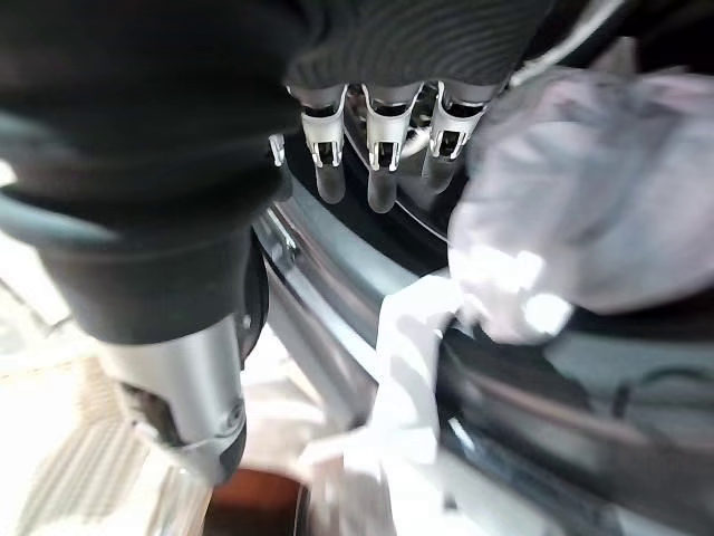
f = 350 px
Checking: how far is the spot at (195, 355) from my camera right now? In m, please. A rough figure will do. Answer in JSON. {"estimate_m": 0.07}
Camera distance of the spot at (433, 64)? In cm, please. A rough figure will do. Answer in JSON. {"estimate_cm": 7}
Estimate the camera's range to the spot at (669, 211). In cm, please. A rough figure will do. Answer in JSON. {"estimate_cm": 13}
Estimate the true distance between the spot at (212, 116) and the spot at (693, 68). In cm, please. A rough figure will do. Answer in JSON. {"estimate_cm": 22}
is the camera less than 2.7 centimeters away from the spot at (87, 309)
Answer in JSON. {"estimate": false}
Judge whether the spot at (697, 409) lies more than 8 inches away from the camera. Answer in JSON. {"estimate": false}
